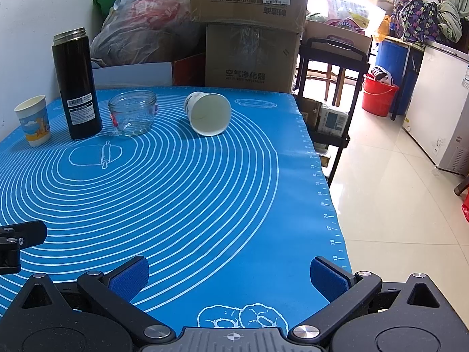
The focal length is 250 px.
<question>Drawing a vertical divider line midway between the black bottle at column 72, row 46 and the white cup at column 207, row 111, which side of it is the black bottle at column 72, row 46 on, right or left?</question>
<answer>left</answer>
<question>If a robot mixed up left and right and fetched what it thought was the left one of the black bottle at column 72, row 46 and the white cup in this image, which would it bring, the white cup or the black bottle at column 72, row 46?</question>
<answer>the white cup</answer>
